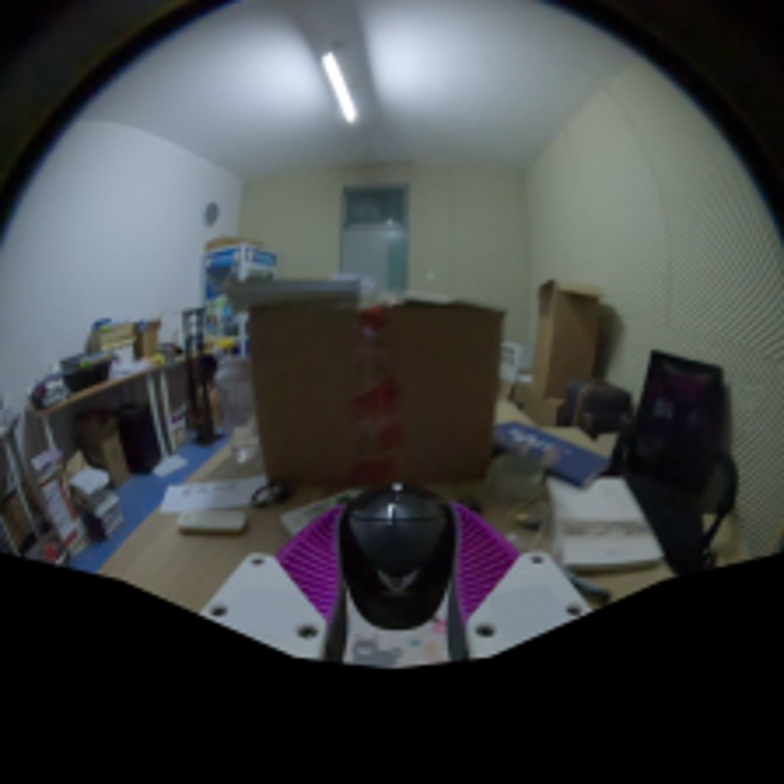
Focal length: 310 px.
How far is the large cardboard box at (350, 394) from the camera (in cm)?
52.1
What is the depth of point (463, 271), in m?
3.526
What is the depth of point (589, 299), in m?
1.725
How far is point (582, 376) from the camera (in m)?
1.885
